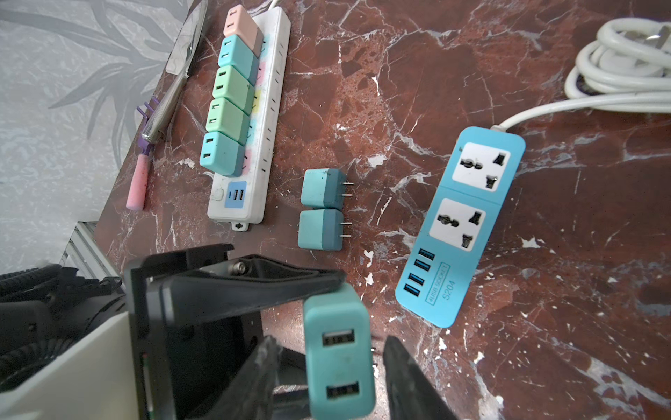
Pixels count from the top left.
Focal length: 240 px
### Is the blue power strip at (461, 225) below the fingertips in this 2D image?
No.

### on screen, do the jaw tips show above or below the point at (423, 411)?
In the picture, the jaw tips are above the point at (423, 411).

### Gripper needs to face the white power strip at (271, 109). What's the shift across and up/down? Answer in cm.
Needs 8.2 centimetres left and 5.9 centimetres up to point at the white power strip at (271, 109).

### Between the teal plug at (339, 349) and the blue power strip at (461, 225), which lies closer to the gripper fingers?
Nearer: the teal plug

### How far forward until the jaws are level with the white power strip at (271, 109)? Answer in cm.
Looks like 29.4 centimetres.

